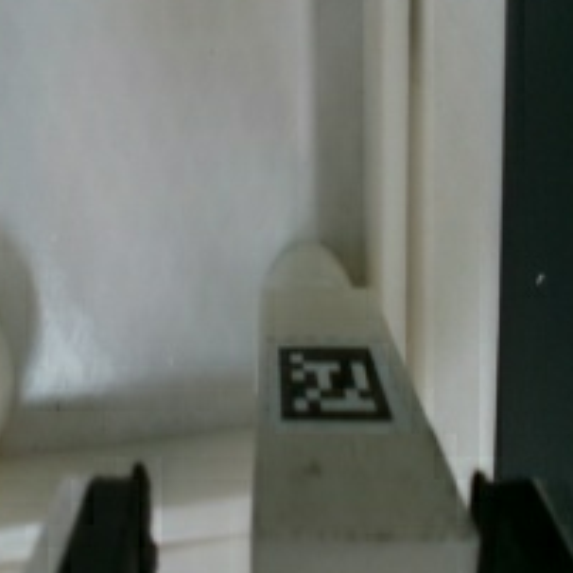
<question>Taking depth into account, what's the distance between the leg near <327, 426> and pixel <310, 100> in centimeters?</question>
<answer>About 7.3 centimetres.</answer>
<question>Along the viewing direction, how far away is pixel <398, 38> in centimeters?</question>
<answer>Around 10.9 centimetres.</answer>
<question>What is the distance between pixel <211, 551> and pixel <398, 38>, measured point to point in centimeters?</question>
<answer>9.7 centimetres</answer>
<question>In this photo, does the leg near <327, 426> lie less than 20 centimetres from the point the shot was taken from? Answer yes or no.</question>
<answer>yes</answer>
